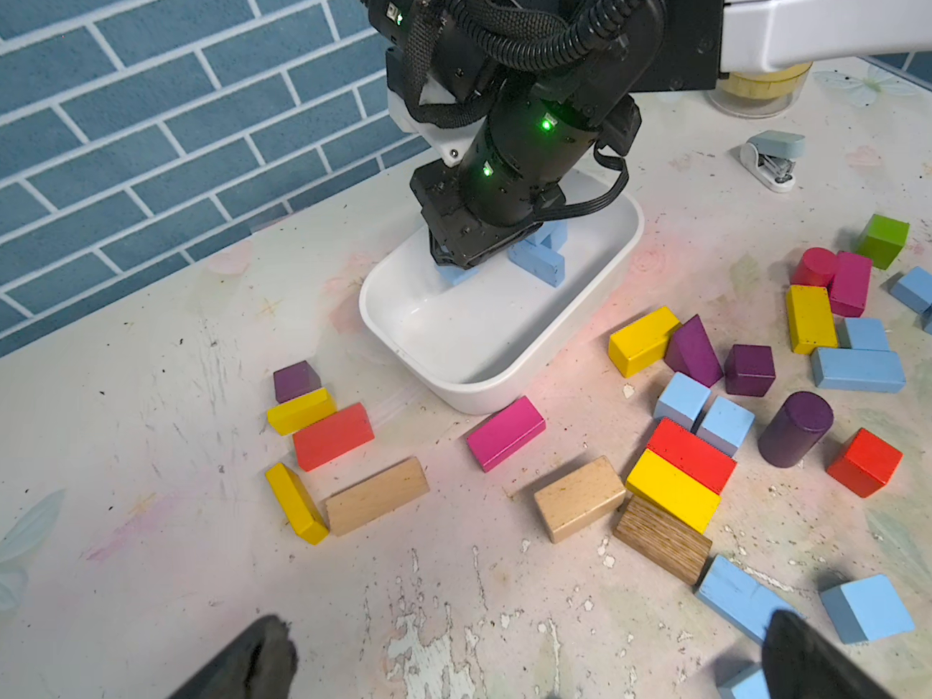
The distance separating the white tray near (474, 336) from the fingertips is 35.5 cm.
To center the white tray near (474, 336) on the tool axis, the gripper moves 4.5 cm to the left and 10.6 cm down.
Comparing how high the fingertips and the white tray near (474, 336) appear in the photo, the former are lower.
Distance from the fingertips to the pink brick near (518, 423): 28.5 cm.
